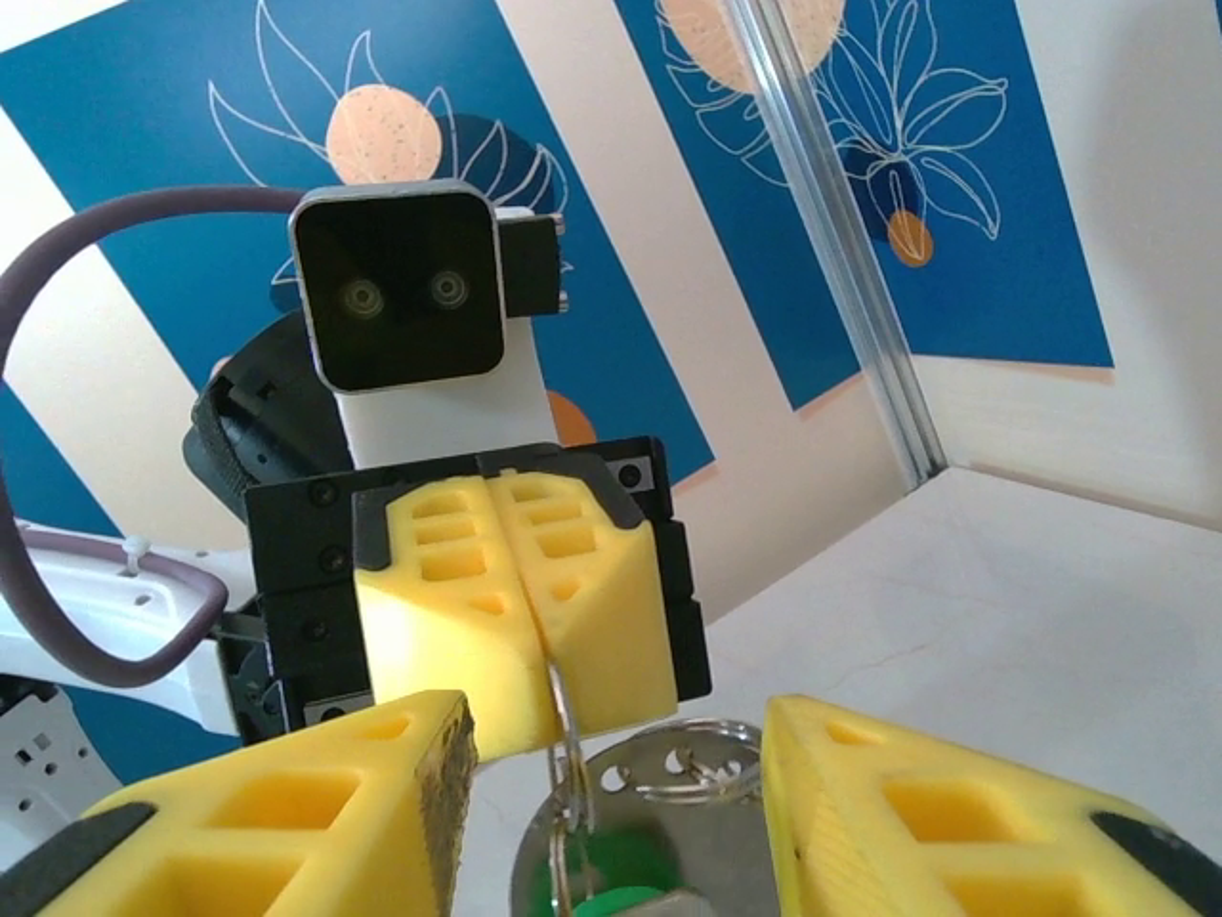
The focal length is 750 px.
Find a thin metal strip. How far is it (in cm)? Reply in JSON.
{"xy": [791, 113], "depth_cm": 76.7}
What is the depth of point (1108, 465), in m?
0.667
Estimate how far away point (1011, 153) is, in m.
0.591
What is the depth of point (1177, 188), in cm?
49.2
